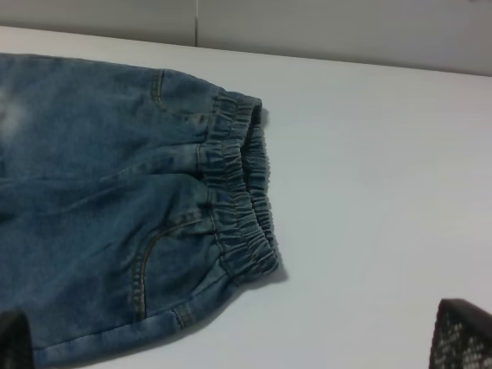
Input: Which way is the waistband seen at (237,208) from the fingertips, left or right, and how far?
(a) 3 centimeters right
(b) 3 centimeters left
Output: a
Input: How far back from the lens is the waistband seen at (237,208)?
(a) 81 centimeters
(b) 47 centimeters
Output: b
